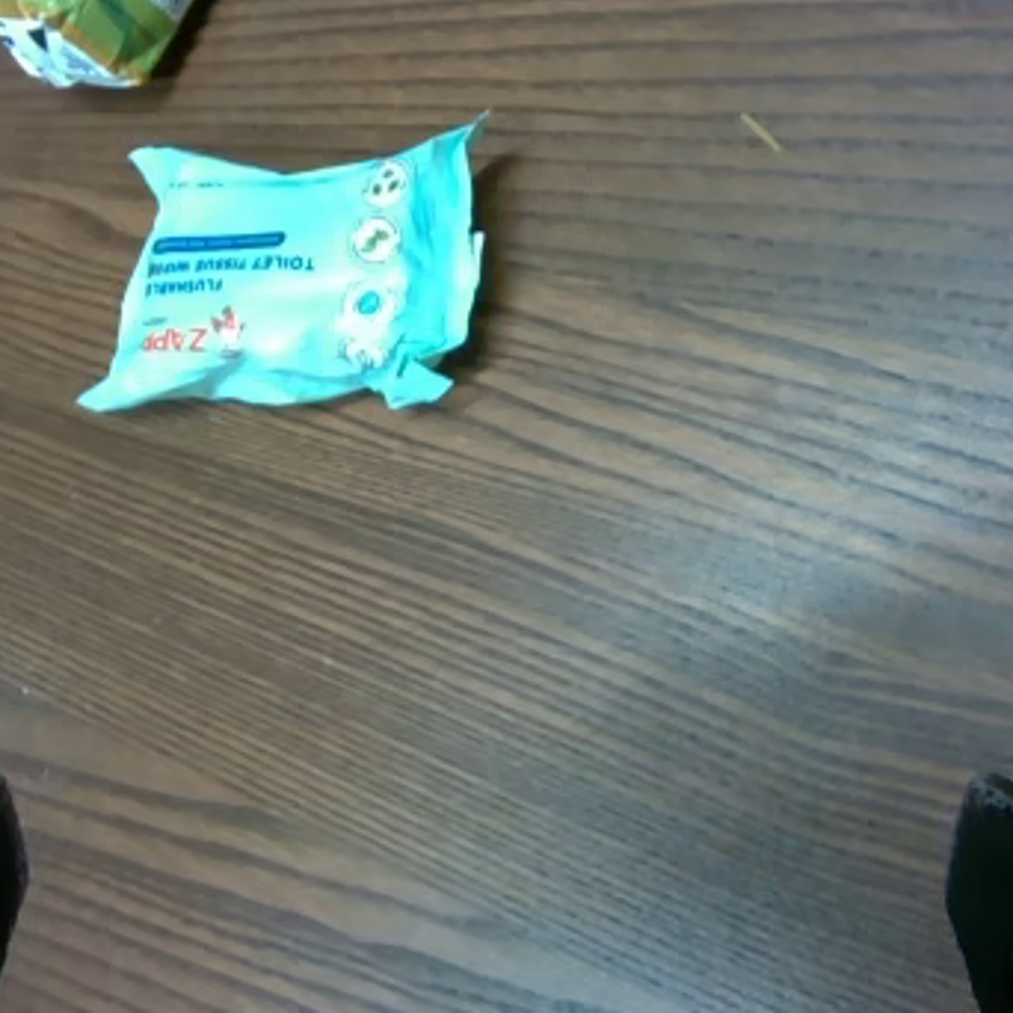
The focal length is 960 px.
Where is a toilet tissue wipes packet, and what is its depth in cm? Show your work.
Position in the image: (306, 273)
Opposite edges: (279, 175), (282, 403)
Size in pixels = √((282 − 279)² + (403 − 175)²) = 228 px
Physical size ≈ 6.3 cm
Distance = focal length × physical size / size in pixels = 960 × 6.3 / 228 = 26.5 cm
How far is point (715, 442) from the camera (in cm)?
23.7
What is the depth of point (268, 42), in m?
0.300
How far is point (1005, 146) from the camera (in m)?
0.220
